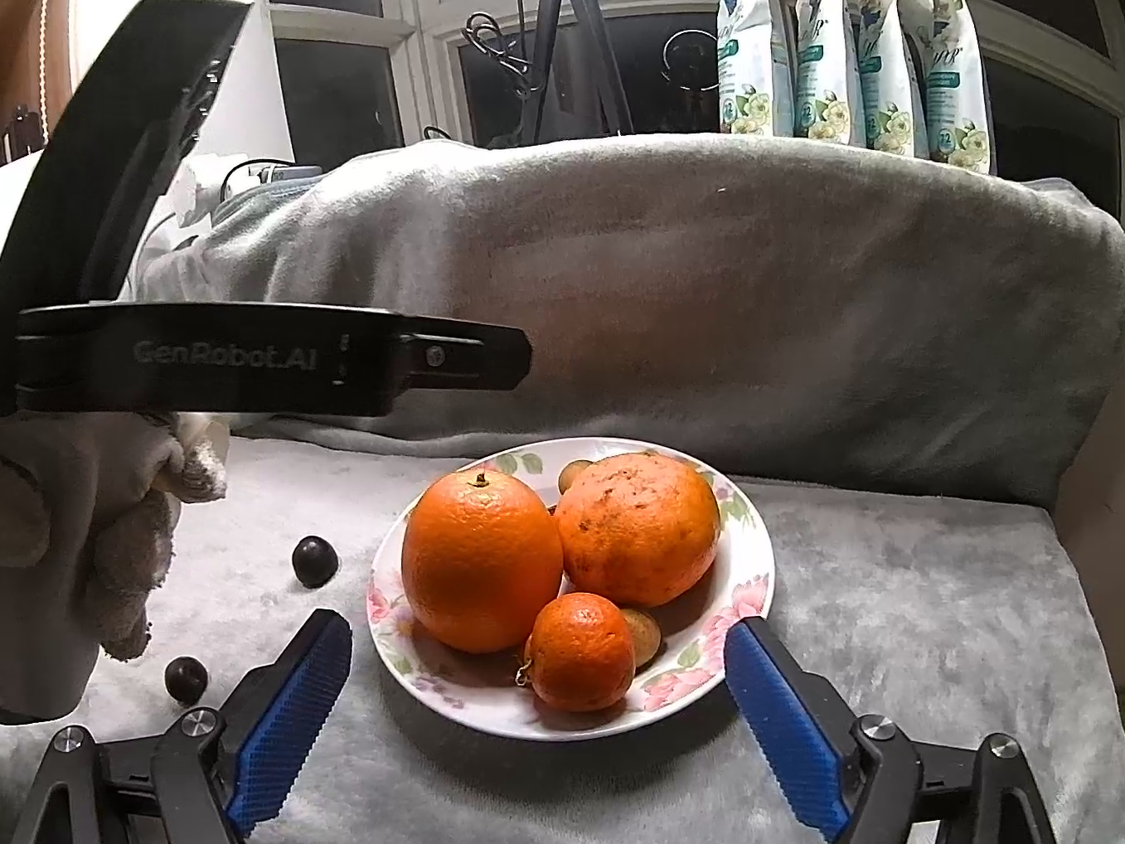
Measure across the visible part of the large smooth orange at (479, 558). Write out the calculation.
True span ≈ 6.7 cm
Edges: (427, 631), (530, 488)
Span in pixels = √((530 − 427)² + (631 − 488)²) = 176 px
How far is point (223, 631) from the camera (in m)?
0.240
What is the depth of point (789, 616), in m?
0.201
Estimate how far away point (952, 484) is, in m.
0.231
